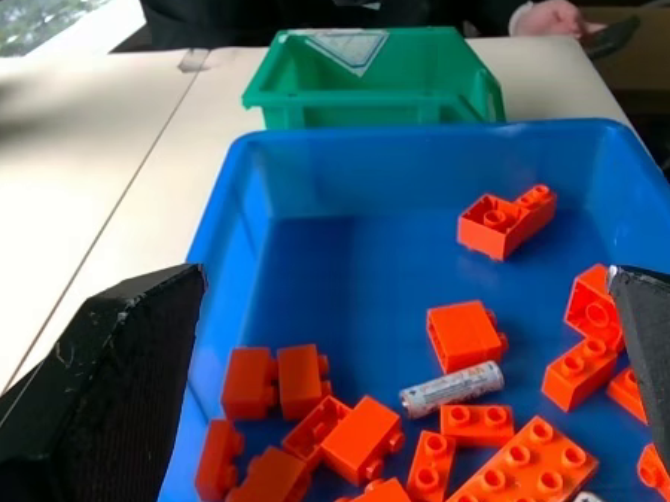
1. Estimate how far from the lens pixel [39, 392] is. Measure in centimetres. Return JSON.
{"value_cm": 6.2}
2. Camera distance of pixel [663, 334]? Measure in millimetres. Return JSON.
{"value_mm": 81}
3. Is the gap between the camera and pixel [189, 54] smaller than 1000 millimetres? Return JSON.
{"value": true}
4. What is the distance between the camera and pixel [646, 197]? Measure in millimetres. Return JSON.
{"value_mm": 284}
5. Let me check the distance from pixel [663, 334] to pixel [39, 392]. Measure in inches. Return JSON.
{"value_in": 3.2}
